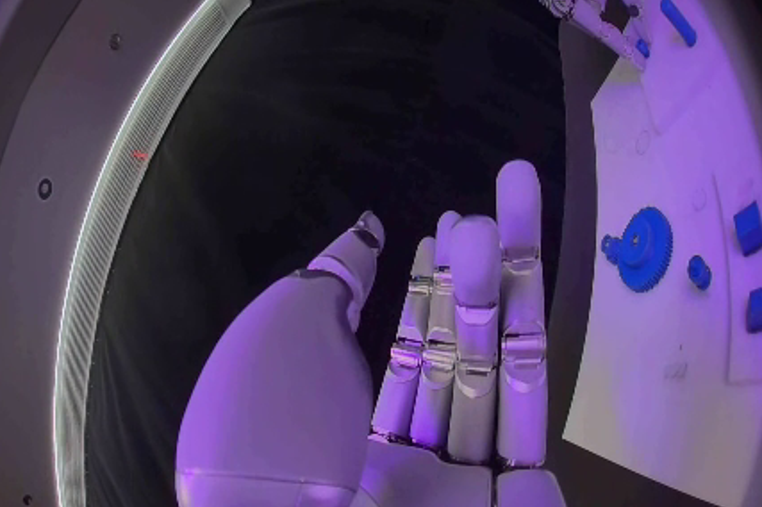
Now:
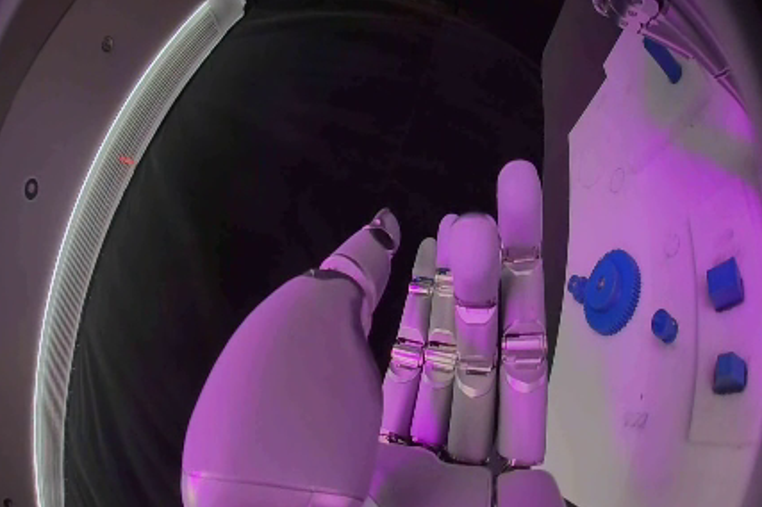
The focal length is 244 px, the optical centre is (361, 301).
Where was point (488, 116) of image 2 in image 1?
[504, 91]
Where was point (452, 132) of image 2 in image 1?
[470, 108]
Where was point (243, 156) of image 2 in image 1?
[259, 142]
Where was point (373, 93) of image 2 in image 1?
[388, 72]
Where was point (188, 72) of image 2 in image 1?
[197, 65]
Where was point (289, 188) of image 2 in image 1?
[308, 170]
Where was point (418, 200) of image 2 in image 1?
[439, 176]
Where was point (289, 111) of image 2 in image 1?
[304, 95]
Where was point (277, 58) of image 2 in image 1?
[287, 44]
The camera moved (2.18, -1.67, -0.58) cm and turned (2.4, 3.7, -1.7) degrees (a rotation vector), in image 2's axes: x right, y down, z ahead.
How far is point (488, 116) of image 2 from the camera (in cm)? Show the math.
In image 1: (504, 91)
Lens distortion: too large to triangulate
Estimated depth ≈ 63.8 cm
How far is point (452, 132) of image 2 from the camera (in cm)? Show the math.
In image 1: (470, 108)
Lens distortion: too large to triangulate
Estimated depth ≈ 64.5 cm
